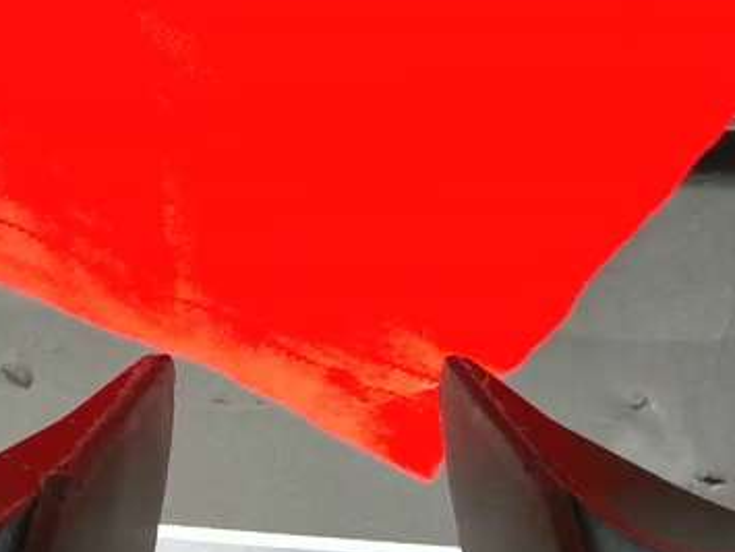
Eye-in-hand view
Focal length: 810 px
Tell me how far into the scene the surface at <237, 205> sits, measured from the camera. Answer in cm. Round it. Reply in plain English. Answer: From where the picture was taken, the surface at <237, 205> is about 14 cm away.
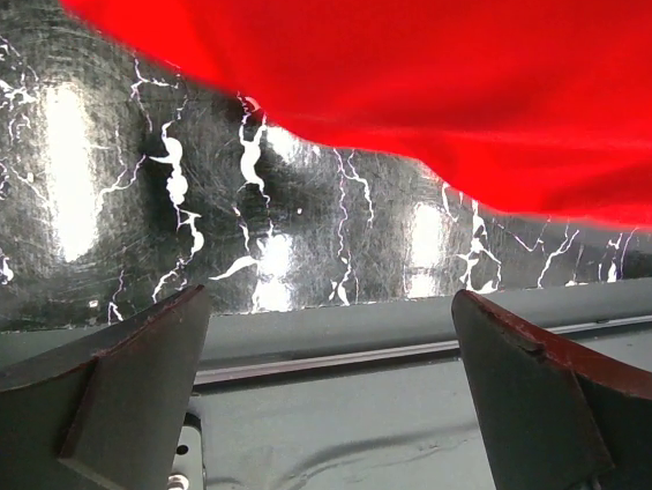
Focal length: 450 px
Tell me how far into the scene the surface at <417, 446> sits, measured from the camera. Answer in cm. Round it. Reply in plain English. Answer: From where the picture was taken, the surface at <417, 446> is about 28 cm away.
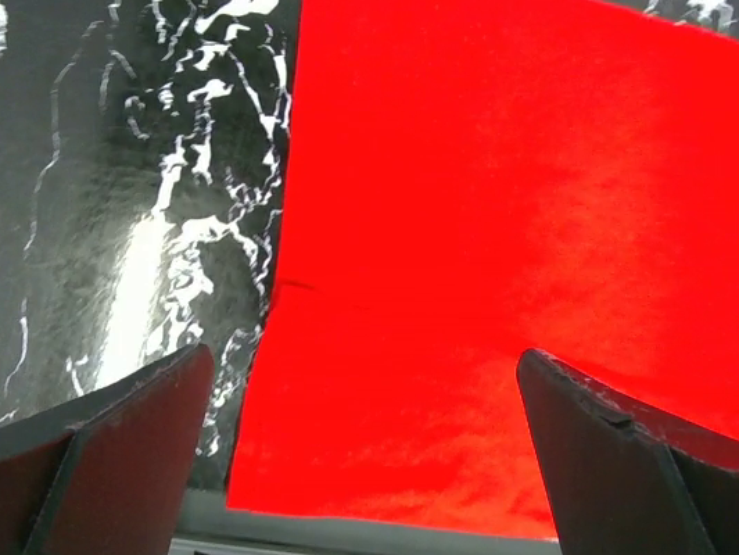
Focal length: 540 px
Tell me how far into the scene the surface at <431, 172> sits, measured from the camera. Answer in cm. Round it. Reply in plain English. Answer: From where the picture was taken, the surface at <431, 172> is about 33 cm away.
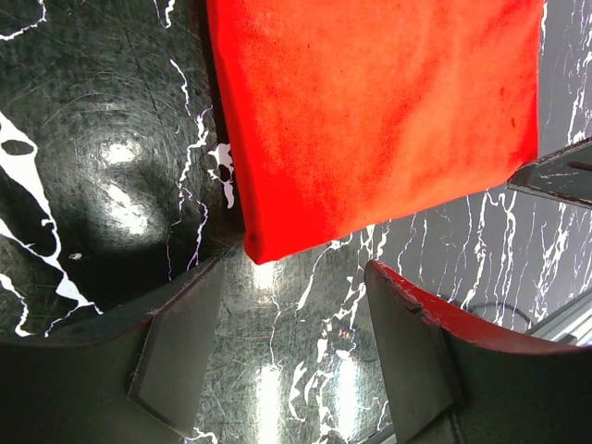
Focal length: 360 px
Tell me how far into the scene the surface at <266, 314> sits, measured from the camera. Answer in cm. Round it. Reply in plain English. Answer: From where the picture was taken, the surface at <266, 314> is about 17 cm away.
